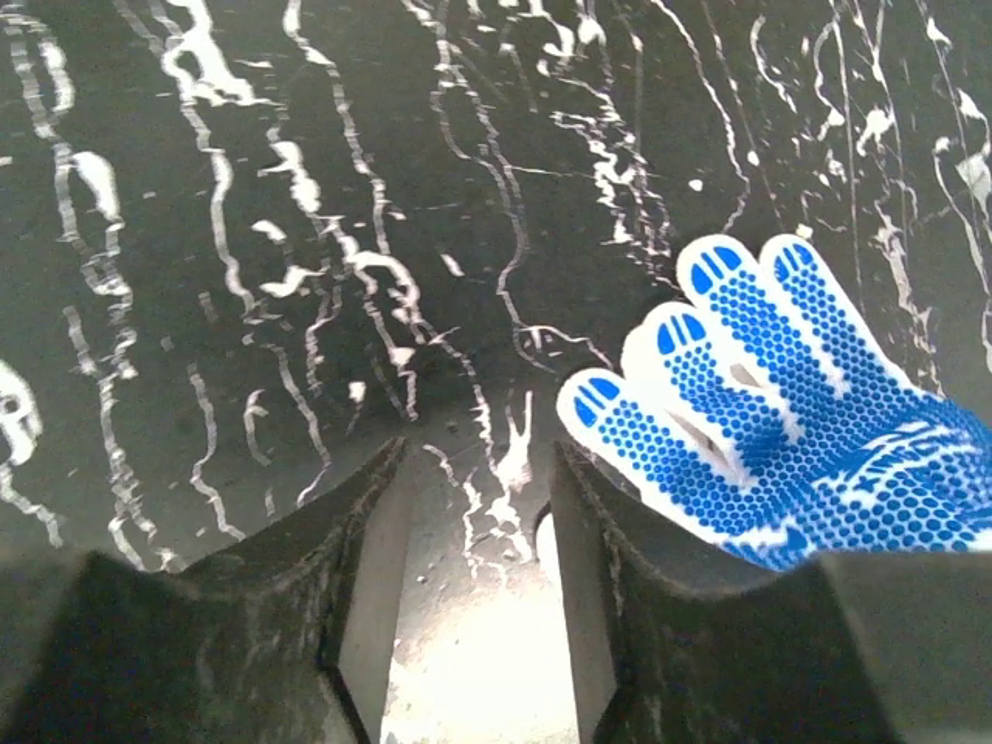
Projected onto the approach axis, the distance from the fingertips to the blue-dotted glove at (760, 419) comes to 51 millimeters.
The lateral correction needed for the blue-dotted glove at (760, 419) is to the right.
